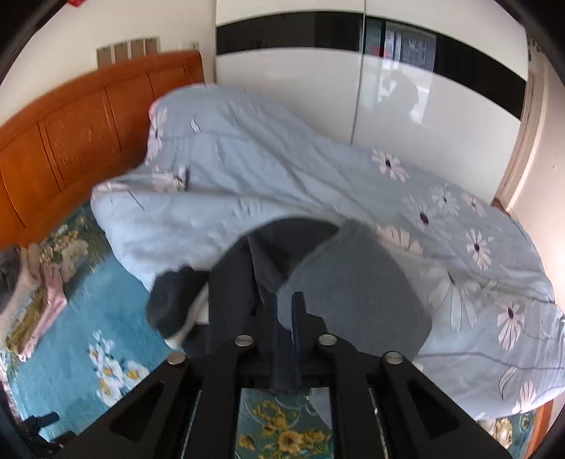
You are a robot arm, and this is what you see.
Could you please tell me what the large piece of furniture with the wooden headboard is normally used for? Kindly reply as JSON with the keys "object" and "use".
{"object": "bed", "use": "sleeping and resting"}

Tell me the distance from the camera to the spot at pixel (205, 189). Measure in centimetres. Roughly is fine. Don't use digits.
Sixty-four centimetres.

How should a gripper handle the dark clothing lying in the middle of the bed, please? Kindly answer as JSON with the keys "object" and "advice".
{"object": "dark clothing", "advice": "Pinch a raised fold of the fabric, lift slowly, and avoid catching the bedding underneath."}

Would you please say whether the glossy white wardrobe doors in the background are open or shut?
They look shut.

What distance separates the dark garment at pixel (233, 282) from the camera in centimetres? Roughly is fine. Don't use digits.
Thirty-seven centimetres.

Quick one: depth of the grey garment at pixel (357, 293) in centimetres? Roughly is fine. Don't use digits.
Twenty-seven centimetres.

